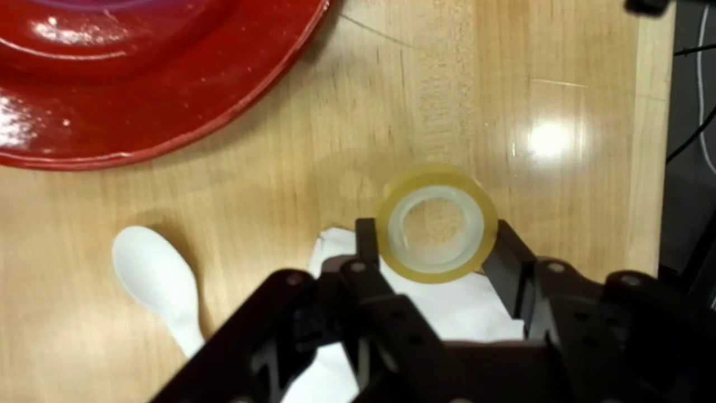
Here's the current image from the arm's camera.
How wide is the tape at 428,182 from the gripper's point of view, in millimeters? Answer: I'd say 47 millimeters.
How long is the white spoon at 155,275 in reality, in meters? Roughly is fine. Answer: 0.06 meters end to end.
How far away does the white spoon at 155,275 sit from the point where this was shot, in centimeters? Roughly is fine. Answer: Roughly 20 centimeters from the viewpoint.
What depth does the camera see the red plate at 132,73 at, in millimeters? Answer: 178 millimeters from the camera.
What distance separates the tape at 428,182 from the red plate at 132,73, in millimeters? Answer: Roughly 135 millimeters.
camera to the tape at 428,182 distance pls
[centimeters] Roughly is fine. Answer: 16 centimeters.
